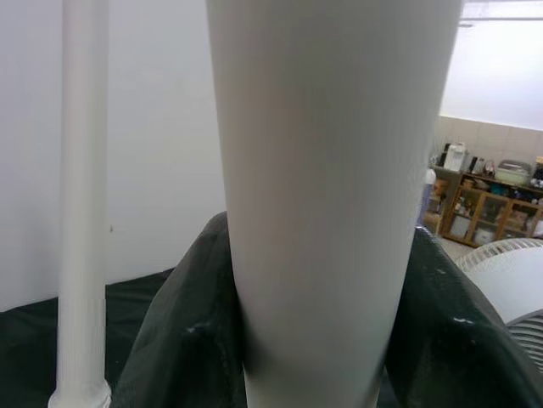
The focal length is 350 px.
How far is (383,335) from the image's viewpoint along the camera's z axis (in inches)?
2.44

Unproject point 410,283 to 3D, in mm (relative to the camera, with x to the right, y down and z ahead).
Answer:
(24, 15, 62)

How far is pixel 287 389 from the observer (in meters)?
0.065

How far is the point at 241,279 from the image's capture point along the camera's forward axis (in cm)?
6.0

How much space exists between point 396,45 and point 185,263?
0.170 ft

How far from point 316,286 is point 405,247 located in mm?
17

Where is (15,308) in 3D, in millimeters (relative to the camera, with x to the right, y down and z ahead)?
(-360, 148, 475)

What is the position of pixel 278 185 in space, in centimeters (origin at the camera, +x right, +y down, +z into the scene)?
(0.1, -0.3, 5.2)

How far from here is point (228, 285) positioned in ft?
0.204

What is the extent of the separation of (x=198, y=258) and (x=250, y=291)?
0.043 feet

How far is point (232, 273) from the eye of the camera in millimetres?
65

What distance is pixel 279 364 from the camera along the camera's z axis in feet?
0.203

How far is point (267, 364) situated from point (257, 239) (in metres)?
0.025

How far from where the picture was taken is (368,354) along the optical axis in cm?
6.2

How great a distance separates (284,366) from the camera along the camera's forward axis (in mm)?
62

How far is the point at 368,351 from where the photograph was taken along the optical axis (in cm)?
6.2

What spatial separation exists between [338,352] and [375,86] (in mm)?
44
